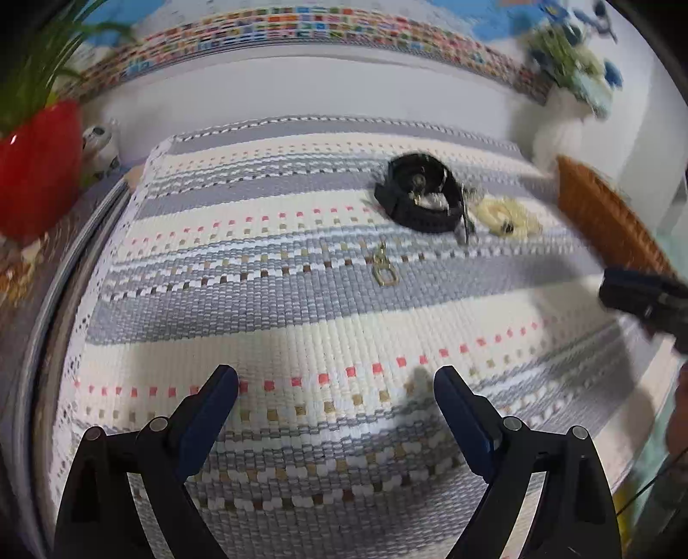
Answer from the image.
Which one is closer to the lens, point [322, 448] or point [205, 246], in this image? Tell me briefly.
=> Point [322, 448], by the look of it.
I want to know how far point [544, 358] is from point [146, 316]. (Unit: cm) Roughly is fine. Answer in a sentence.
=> They're about 25 cm apart.
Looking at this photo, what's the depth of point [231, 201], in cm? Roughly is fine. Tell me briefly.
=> About 20 cm.
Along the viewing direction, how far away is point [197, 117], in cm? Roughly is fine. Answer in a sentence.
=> That's 27 cm.
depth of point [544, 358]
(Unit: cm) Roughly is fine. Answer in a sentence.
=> The depth is 13 cm.
